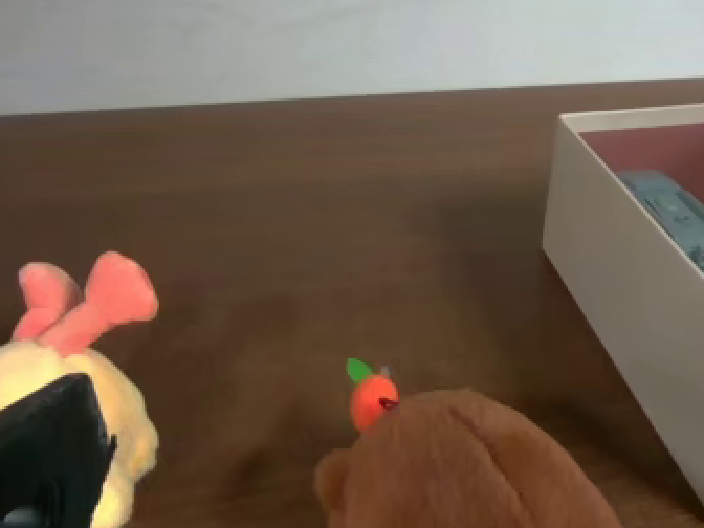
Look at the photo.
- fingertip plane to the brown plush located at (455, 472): 61 millimetres
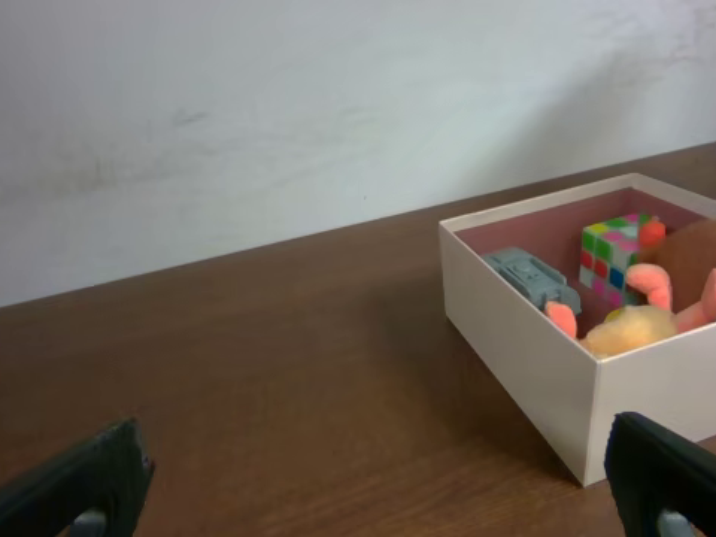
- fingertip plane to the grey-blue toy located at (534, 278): 232 millimetres
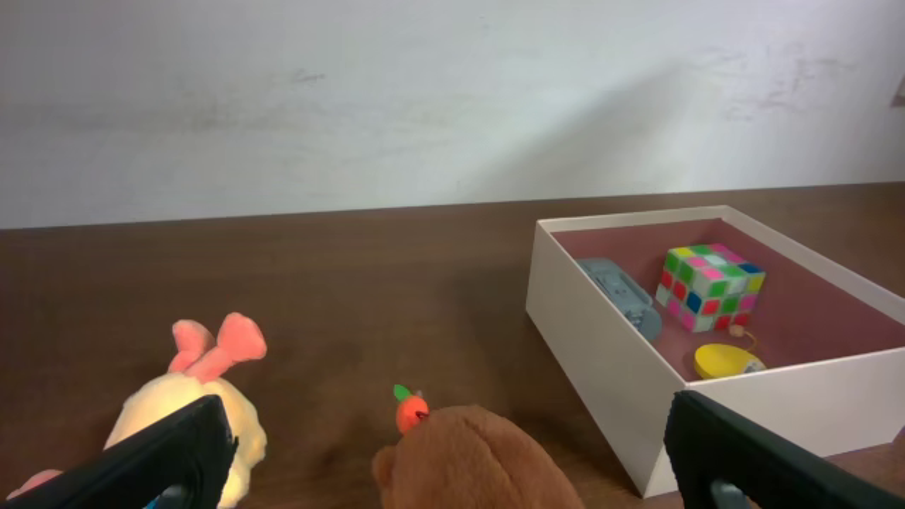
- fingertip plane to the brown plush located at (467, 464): 60 millimetres
